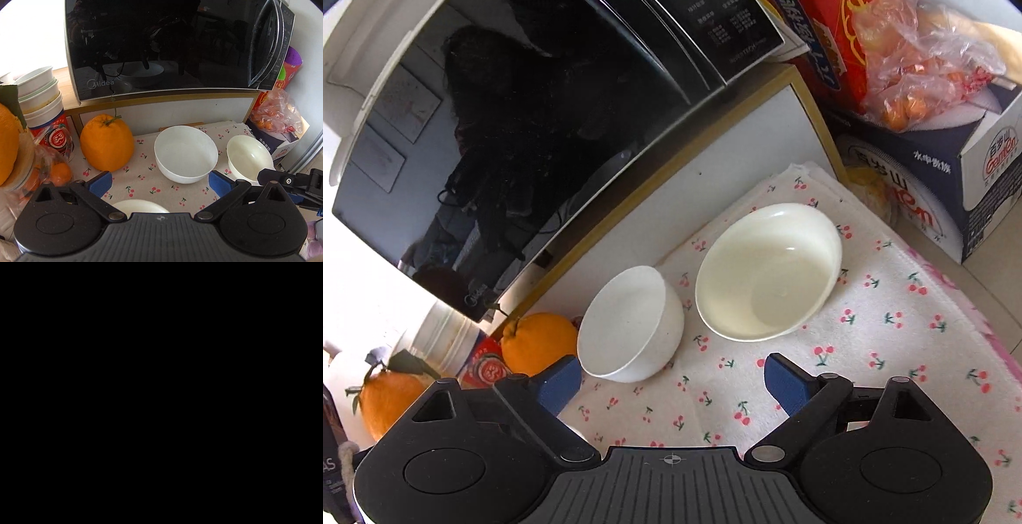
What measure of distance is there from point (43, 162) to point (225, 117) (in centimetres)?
43.2

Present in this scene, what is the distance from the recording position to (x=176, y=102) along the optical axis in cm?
31.9

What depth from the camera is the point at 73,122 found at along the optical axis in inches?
10.87

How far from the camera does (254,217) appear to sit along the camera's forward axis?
5.1cm

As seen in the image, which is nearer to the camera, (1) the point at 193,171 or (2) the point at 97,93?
(2) the point at 97,93

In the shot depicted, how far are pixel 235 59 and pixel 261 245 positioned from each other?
285mm

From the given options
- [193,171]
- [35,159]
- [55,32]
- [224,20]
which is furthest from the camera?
[55,32]

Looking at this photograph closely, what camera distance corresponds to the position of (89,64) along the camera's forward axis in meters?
0.17

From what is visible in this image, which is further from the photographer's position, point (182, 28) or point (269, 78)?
point (269, 78)

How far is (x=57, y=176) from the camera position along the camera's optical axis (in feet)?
0.55

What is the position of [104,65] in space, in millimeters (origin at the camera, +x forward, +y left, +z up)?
(177, 74, 96)

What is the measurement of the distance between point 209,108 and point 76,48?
319mm

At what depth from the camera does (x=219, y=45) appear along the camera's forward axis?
200 mm

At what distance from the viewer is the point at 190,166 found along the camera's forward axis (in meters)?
0.26

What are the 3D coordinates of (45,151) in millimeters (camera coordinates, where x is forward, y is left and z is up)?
(166, 162, -21)

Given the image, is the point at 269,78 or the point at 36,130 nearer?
the point at 36,130

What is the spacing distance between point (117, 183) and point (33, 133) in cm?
16.6

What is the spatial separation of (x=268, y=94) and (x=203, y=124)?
14.19 inches

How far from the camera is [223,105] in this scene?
36.7cm

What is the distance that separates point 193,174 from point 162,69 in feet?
0.59

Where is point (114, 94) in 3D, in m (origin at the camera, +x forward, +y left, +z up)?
(0.213, 0.068, 0.064)

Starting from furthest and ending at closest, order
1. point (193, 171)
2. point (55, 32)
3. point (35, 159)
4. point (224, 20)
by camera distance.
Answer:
point (55, 32) → point (193, 171) → point (224, 20) → point (35, 159)

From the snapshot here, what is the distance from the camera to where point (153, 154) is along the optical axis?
0.29 m
